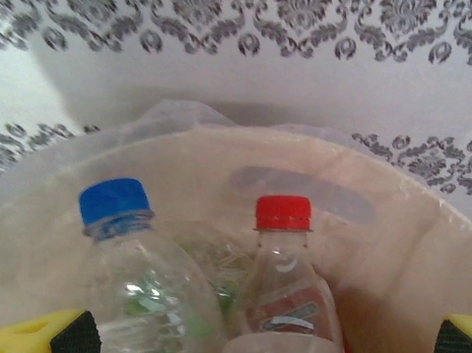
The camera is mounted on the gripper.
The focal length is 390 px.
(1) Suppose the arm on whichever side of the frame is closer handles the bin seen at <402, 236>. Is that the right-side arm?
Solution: yes
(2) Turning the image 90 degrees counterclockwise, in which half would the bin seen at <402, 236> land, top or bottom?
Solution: top
